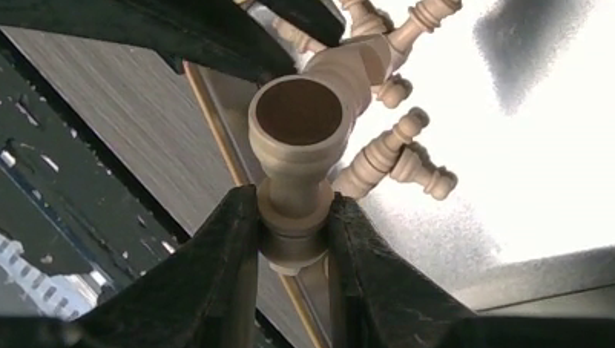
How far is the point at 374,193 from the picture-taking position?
32.7 cm

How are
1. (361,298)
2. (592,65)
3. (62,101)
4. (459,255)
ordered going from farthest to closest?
1. (62,101)
2. (459,255)
3. (592,65)
4. (361,298)

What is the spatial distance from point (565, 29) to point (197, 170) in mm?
203

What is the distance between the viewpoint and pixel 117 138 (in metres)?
0.381

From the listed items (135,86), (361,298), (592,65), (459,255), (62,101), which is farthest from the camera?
(62,101)

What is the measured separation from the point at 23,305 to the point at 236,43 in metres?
0.381

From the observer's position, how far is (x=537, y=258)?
0.310 metres

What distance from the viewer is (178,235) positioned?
15.46 inches

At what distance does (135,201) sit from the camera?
0.393 metres

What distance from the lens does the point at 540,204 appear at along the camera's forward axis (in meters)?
0.301

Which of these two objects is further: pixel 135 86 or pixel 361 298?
pixel 135 86

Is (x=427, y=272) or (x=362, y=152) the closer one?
(x=362, y=152)

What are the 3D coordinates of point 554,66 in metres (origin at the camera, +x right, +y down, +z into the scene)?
(0.104, -0.045, 0.277)

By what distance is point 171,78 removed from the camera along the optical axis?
1.158 ft

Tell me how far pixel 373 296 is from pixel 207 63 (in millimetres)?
73

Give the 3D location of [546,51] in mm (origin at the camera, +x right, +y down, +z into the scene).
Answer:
(101, -52, 276)

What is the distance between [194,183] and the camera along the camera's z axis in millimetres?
372

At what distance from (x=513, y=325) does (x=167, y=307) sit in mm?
56

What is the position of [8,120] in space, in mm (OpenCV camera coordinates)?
(-184, -33, 406)

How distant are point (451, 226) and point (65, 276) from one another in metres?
0.255

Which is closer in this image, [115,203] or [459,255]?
[459,255]

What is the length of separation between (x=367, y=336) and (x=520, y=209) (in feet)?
0.823

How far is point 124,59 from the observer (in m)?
0.359
